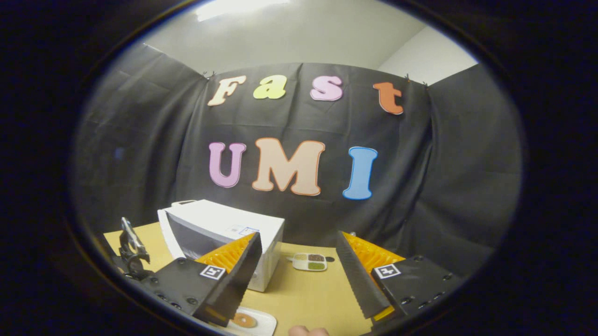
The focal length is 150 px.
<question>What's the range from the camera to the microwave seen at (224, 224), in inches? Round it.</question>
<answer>17 inches.</answer>
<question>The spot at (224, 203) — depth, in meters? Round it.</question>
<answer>0.82 meters.</answer>
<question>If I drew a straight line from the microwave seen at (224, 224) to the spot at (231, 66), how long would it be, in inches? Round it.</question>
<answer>53 inches.</answer>
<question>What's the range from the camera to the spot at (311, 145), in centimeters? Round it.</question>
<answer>77 centimeters.</answer>
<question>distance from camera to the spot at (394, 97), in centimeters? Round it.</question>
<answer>70 centimeters.</answer>
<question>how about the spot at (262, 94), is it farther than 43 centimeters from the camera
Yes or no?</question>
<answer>Yes.</answer>
